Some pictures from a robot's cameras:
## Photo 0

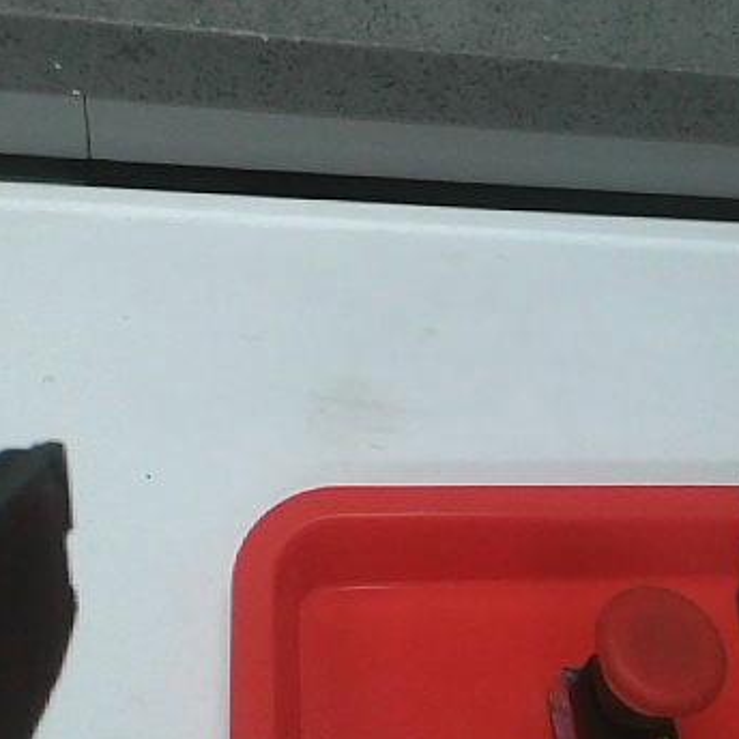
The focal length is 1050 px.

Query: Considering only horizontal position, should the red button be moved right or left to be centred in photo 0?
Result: left
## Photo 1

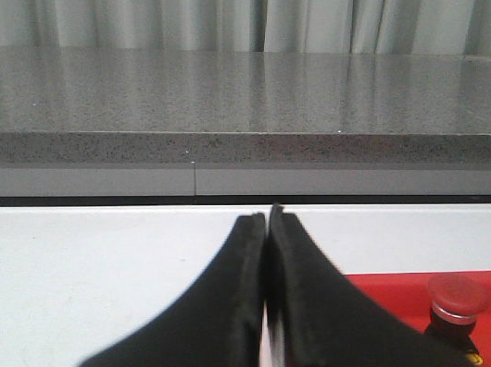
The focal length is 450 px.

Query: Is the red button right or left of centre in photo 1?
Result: right
